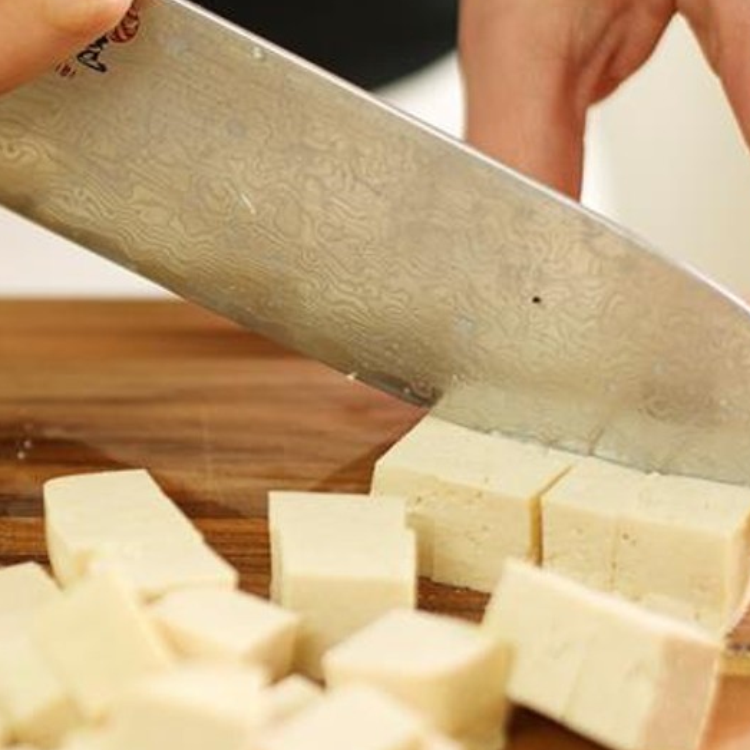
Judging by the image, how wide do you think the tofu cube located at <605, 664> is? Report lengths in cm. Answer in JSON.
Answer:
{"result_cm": 2.0}
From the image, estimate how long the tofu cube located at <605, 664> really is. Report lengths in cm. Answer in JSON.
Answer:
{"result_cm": 3.5}
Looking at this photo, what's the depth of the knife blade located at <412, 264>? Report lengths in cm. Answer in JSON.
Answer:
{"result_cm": 48.3}
